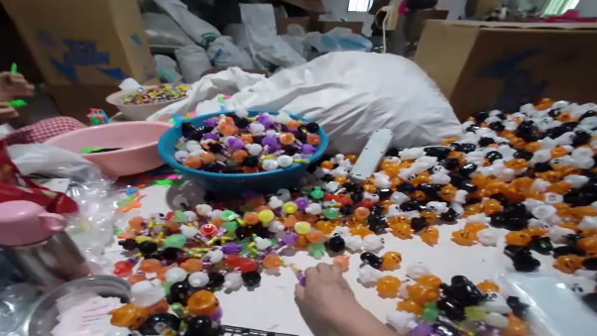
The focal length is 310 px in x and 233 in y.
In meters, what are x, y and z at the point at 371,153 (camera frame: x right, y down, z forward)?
(0.188, -0.043, 0.840)

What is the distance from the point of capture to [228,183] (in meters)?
0.700

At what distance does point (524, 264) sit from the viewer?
0.548m

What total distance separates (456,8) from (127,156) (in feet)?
25.564

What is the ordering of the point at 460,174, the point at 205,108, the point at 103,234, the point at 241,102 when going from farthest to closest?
the point at 205,108
the point at 241,102
the point at 460,174
the point at 103,234

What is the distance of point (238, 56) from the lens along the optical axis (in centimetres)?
331.7

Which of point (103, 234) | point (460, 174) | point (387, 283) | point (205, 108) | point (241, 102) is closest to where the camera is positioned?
point (387, 283)

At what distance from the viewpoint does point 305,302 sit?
41.6cm

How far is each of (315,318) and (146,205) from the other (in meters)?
0.548

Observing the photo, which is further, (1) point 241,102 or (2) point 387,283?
(1) point 241,102

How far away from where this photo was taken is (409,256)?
0.591 meters

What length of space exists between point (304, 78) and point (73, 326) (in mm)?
1170

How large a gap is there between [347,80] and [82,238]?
0.810 m

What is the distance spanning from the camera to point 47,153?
66.8 cm

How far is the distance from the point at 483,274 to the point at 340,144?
55.4 centimetres

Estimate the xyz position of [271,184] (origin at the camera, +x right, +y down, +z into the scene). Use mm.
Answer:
(-60, 50, 706)

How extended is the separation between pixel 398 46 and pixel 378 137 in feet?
5.343

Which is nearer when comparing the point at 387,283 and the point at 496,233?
the point at 387,283

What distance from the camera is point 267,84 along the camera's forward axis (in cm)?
131.4

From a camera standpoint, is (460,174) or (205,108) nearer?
(460,174)

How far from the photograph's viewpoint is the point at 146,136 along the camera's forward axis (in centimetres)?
103.5

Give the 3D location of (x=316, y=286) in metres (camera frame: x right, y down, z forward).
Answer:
(0.027, 0.229, 0.423)

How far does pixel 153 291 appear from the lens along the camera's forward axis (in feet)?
1.166
